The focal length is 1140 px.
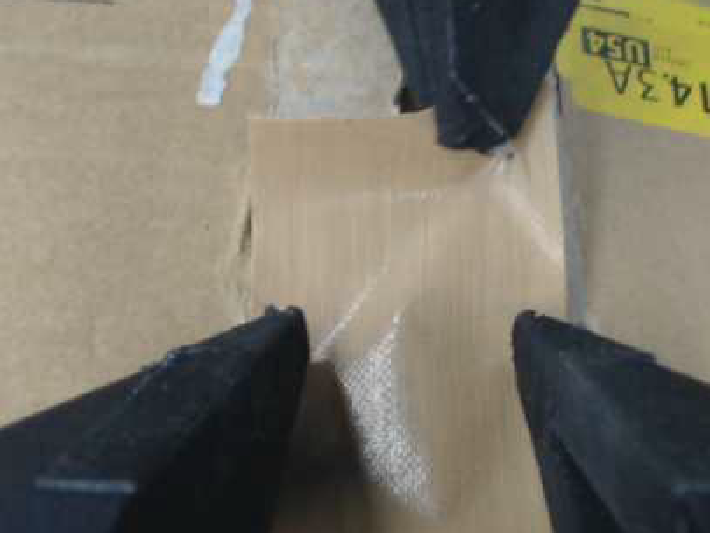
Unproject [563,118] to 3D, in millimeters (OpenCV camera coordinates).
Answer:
(36, -26, 197)

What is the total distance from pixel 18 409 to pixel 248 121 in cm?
6.2

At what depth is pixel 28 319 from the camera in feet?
0.574

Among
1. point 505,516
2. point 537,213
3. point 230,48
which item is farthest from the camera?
point 230,48

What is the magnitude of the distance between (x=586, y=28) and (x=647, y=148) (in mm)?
27

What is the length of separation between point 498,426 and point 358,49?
75 mm

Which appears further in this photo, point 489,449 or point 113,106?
point 113,106

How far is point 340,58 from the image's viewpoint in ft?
0.667

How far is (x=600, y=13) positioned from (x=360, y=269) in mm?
76

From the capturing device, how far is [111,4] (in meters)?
0.209

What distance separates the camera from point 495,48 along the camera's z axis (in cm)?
15.7

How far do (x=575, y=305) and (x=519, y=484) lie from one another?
31mm

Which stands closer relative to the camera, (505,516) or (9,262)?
(505,516)

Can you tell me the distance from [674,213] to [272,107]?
7.2cm

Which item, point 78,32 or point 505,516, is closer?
point 505,516

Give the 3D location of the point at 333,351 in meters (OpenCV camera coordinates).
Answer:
(-0.003, 0.013, 0.178)

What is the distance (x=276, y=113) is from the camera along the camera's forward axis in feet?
0.648

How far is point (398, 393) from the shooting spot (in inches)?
6.52

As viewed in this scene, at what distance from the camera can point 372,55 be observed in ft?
0.667

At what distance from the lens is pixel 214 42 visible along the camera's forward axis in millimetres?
205

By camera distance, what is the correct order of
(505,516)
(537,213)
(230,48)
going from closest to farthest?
(505,516) < (537,213) < (230,48)

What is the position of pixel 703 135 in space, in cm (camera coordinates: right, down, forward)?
(6.3, -2.4, 20.5)

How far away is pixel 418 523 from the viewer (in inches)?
6.06
